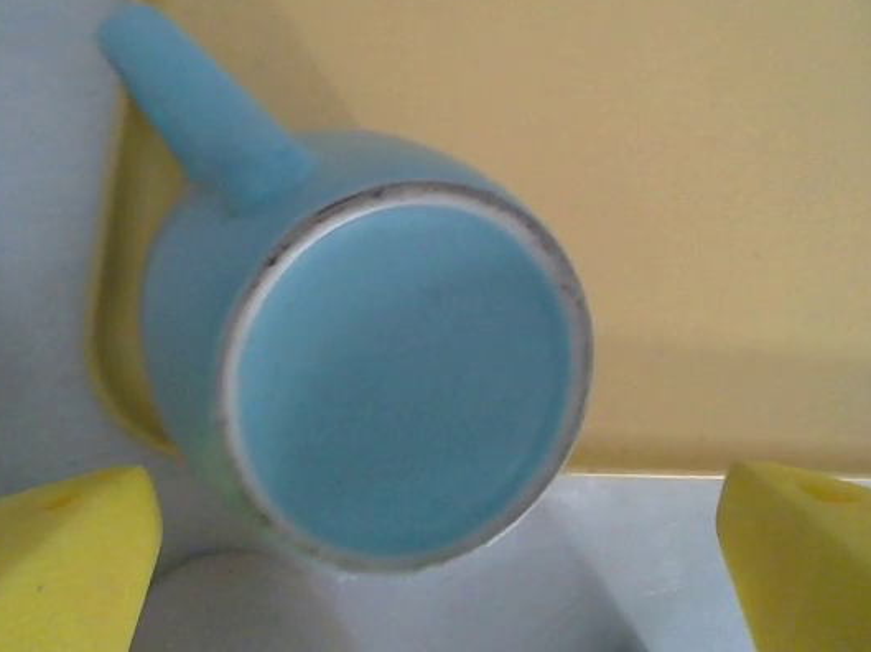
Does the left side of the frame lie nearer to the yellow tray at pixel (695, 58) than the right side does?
No.

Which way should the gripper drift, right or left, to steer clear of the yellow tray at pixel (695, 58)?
Left.

